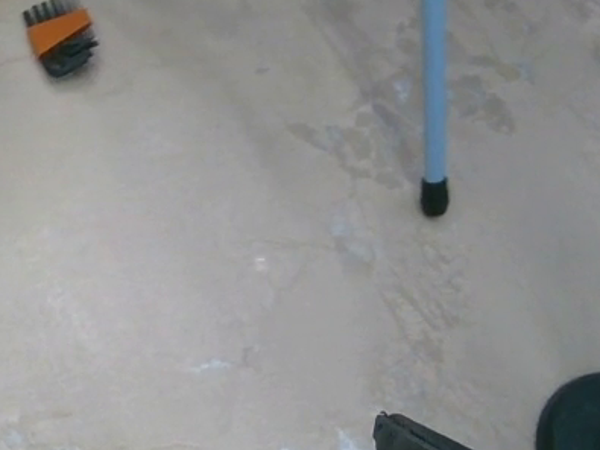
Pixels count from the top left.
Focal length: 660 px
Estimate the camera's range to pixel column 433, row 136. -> I'd say 45.5 cm.
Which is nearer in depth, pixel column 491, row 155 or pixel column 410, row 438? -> Looks like pixel column 410, row 438.
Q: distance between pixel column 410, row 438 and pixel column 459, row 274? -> Around 35.5 cm.
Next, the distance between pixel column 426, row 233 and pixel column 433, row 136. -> 6.9 cm
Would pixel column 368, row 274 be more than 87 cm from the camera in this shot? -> No.
